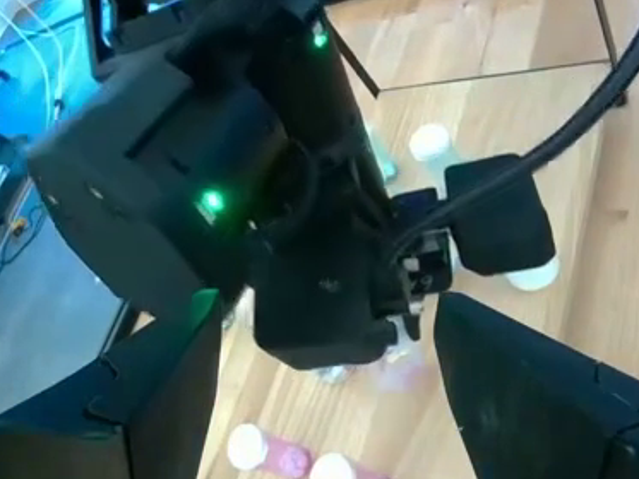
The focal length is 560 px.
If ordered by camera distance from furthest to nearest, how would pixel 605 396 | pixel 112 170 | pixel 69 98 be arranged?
pixel 69 98, pixel 112 170, pixel 605 396

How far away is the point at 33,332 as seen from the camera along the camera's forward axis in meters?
2.414

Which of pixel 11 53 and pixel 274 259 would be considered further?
pixel 11 53

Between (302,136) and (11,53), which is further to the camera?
(11,53)

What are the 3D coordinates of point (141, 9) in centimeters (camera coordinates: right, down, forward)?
(-6.7, -8.7, 20.2)

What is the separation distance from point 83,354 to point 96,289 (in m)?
0.290

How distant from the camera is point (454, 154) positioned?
1.292ft

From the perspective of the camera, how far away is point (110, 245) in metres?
0.164

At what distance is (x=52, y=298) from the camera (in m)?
2.455

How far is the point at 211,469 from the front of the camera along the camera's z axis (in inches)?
19.02

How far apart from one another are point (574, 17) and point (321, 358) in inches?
17.43

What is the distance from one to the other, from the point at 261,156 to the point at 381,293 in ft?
0.242

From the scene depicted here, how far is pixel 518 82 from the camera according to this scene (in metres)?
0.449

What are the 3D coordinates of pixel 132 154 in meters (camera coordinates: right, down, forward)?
(-0.052, -0.023, 0.150)

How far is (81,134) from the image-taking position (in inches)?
5.76

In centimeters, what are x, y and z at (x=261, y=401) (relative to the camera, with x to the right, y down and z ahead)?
(-5.2, 14.3, 49.0)

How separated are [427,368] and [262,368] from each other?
0.180 metres

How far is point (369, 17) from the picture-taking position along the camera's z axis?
0.673m

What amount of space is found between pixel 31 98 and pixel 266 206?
3.984m

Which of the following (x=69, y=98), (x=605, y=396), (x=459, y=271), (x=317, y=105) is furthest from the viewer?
(x=69, y=98)

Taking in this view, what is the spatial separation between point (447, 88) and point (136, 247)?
0.394m

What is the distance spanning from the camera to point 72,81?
336.4 cm
